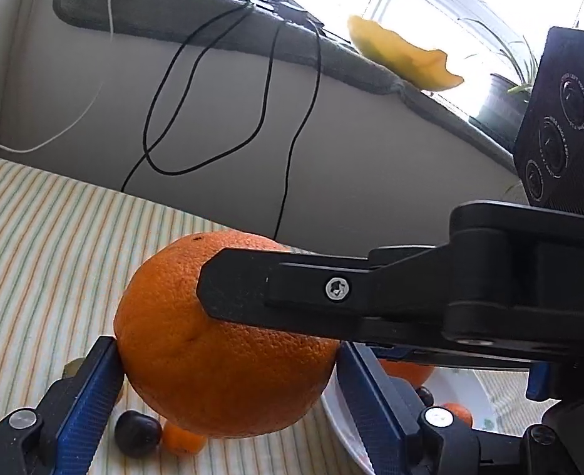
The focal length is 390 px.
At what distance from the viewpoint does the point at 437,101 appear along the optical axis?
49.0 centimetres

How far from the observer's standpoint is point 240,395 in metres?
0.097

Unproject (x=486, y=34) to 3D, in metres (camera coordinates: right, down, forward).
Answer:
(0.759, -0.741, 1.151)

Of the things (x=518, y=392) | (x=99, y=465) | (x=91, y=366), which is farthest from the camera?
(x=518, y=392)

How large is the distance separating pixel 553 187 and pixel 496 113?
1.957 feet

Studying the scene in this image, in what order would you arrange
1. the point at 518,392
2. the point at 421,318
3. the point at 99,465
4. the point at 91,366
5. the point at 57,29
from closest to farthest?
the point at 421,318 < the point at 91,366 < the point at 99,465 < the point at 57,29 < the point at 518,392

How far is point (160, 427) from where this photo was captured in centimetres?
17.0

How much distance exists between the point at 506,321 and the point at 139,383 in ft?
0.315

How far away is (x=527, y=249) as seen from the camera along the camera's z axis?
5.4 cm

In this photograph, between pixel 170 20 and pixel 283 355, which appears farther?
pixel 170 20

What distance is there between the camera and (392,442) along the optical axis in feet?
0.253

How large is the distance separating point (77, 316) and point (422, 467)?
0.702ft

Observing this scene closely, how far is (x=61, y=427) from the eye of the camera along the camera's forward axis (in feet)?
0.208

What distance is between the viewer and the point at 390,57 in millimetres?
473

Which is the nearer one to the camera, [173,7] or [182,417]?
[182,417]

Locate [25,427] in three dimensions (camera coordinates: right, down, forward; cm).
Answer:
(-5.5, 4.2, 6.0)

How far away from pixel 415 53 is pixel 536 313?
483 mm

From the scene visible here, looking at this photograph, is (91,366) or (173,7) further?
(173,7)

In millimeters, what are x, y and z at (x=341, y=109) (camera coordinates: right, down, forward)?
(66, -160, 464)

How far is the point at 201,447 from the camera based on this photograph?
17.4 centimetres

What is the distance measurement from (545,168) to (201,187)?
1.394 feet

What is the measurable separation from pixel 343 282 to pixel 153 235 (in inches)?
10.01

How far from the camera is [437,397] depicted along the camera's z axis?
29.2cm
